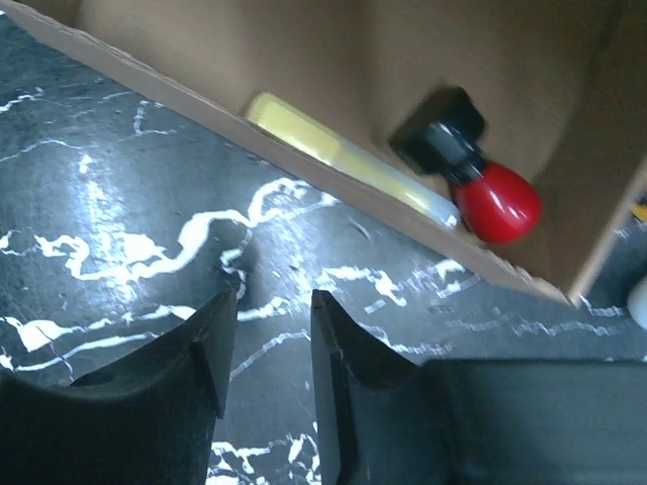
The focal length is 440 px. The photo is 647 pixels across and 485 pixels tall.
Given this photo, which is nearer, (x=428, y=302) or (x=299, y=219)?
(x=299, y=219)

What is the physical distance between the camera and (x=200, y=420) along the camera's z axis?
3.34 inches

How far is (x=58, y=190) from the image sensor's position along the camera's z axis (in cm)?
19.5

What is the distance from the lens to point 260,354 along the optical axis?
0.228 meters

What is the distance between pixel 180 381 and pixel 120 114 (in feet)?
0.545

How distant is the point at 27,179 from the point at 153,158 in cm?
5.7

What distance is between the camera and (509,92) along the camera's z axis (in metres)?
0.246

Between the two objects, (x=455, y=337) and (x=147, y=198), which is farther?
(x=455, y=337)

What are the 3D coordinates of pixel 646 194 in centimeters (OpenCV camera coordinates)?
(18.2, -2.7, 25.8)

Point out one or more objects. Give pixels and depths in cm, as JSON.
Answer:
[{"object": "paper box", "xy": [270, 40], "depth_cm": 21.1}]

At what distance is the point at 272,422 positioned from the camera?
23.3 cm

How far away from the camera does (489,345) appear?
26.2 cm

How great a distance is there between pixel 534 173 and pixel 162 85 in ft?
0.667

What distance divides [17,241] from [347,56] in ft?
0.597

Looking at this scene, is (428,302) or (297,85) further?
(428,302)

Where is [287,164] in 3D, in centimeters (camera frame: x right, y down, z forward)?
(-1.7, -3.6, 20.2)

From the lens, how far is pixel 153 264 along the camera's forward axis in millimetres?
209

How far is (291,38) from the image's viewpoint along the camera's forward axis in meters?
0.213
